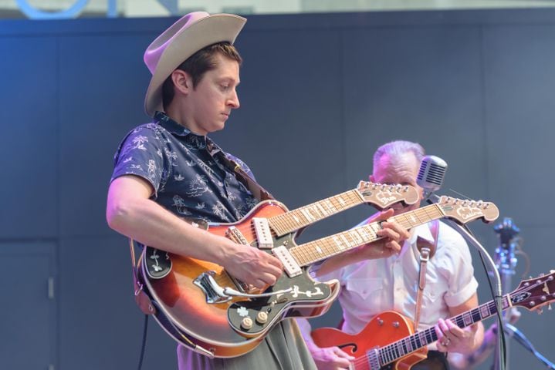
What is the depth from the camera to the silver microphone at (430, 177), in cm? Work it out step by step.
Edge pixels: (437, 156), (424, 198)
Real size across the line of sight ≈ 13.8 cm
Size in pixels = √((437 - 424)² + (198 - 156)²) = 44 px
Focal length ≈ 1460 px
Depth = focal length · real size / size in pixels = 1460 · 13.8 / 44 = 457.9 cm
